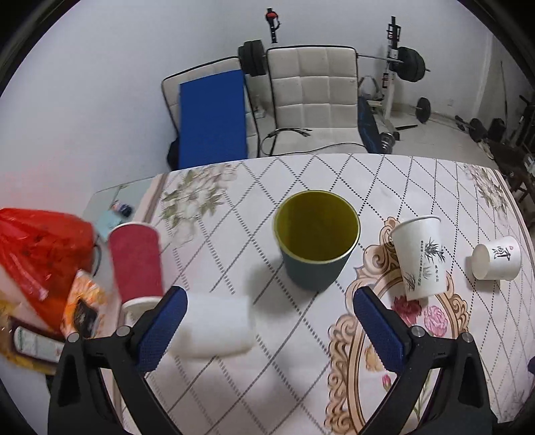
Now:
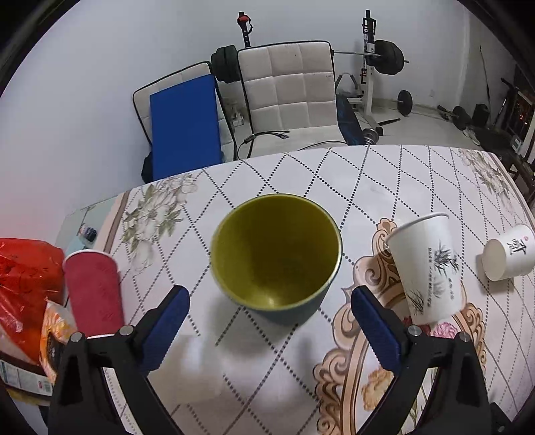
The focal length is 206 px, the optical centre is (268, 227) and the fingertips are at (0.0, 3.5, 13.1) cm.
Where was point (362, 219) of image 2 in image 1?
[373, 216]
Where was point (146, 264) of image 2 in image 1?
[188, 239]
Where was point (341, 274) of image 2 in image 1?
[353, 256]
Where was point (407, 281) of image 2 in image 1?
[404, 266]
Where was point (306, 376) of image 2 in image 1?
[322, 334]
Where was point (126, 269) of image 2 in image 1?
[166, 242]
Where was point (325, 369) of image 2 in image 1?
[338, 329]
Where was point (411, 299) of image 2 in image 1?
[406, 279]
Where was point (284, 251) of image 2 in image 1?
[315, 232]
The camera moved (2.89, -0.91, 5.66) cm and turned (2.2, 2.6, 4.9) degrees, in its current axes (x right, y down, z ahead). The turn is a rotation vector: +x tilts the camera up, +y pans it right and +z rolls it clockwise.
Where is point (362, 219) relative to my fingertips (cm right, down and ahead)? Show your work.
Match in image 1: (373, 216)
Lens distortion: small
Without the rotation = (373, 216) rotated by (-2.2, -2.6, -4.9) degrees = (360, 216)
Parallax in y = 216 − 219 = -3 px, too small to triangulate
Depth ≈ 22.4 cm
Right of the camera ≈ 11.1 cm
Down from the camera ≈ -1.0 cm
From the fingertips = (right, down, depth) − fingertips = (11.1, -1.0, 22.4) − (0.0, 3.5, 13.1) = (11.1, -4.5, 9.3) cm
If I closed now, would that point be between the fingertips? no
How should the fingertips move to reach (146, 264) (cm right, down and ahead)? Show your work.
Match in image 1: (188, 239)
Lens distortion: too large to triangulate
Depth ≈ 24.1 cm
Right of the camera ≈ -16.6 cm
Down from the camera ≈ 5.0 cm
From the fingertips = (right, down, depth) − fingertips = (-16.6, 5.0, 24.1) − (0.0, 3.5, 13.1) = (-16.6, 1.5, 11.0) cm
If I closed now, would that point be between the fingertips? no
